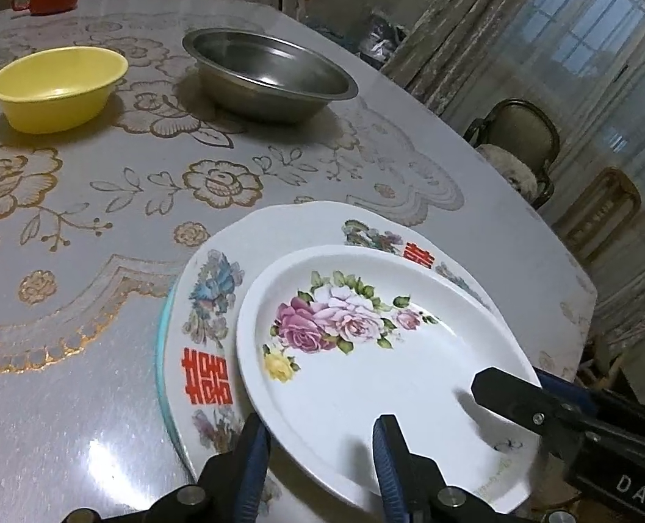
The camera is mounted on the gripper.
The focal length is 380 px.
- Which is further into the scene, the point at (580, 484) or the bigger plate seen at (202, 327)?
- the bigger plate seen at (202, 327)
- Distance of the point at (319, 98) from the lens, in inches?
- 11.2 inches
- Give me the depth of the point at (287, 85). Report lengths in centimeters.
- 37.1 centimeters
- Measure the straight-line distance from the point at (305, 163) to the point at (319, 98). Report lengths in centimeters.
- 5.6 centimeters
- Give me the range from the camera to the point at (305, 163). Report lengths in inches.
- 11.7 inches
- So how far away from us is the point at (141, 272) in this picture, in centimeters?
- 17.3 centimeters
